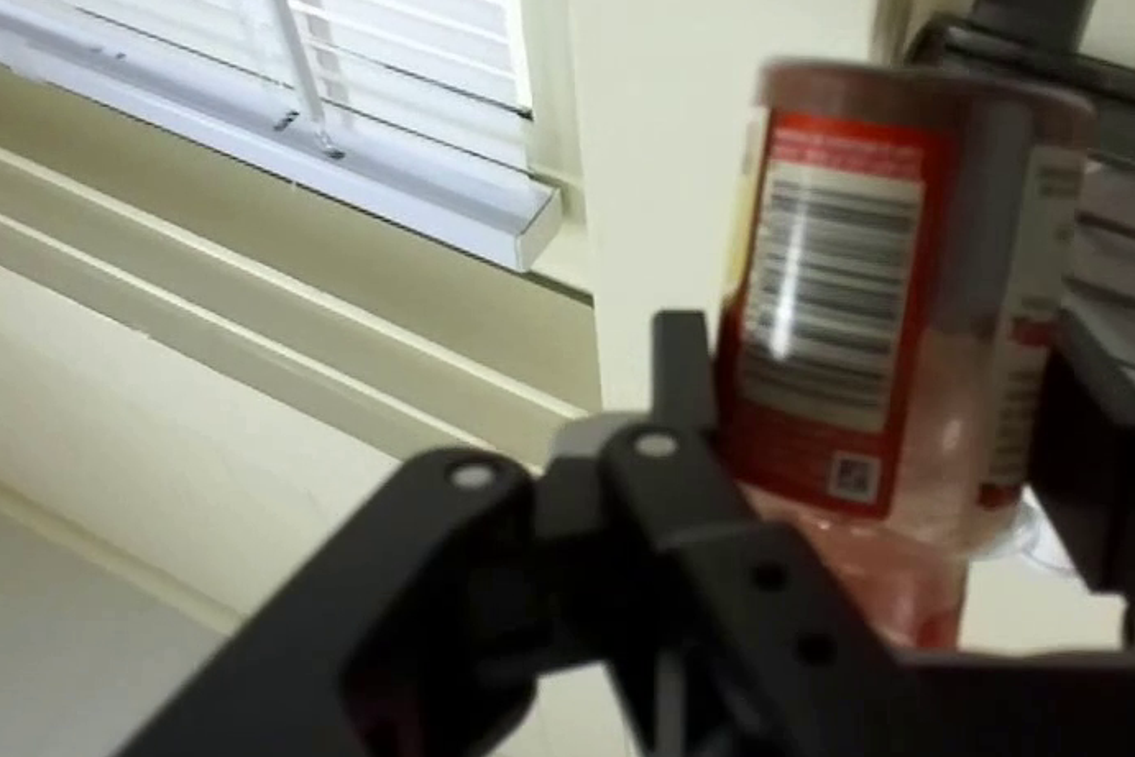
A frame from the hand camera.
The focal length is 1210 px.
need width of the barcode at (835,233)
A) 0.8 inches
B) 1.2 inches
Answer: A
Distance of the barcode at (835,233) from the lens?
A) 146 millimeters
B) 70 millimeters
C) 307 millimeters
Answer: A
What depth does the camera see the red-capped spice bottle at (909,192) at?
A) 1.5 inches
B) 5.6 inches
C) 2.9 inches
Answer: B
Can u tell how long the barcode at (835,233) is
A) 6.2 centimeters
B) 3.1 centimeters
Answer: B
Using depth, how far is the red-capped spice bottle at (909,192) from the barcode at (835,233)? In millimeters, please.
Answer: 10 millimeters.
